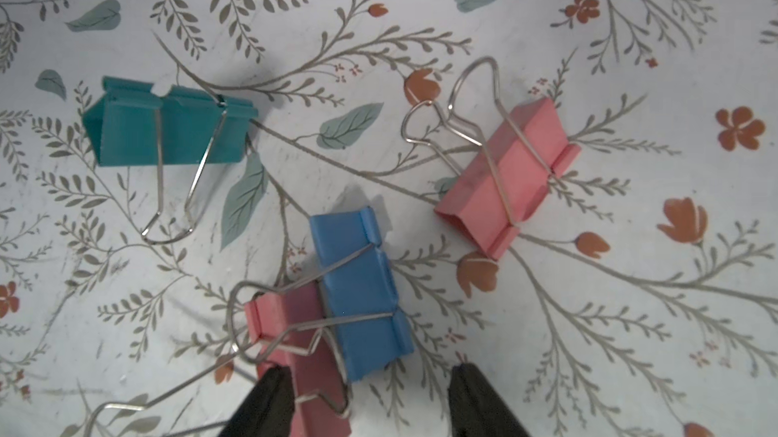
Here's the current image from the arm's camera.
1. What about the pink clip at pixel (506, 175), within 2.3in of the jaw tips? Yes or no?
no
2. Where is the teal clip at pixel (170, 130) vertically relative to where my hand is pointing, in the wrist camera image (inches)?
up: 2.1in
3. left/right + up/down from the tool axis to the blue clip at pixel (354, 292)
(Unit: inches)
left: 0.2in, up: 0.3in
4. Sideways, where's the teal clip at pixel (170, 130) compared to the fingertips (inches)?
left: 2.7in
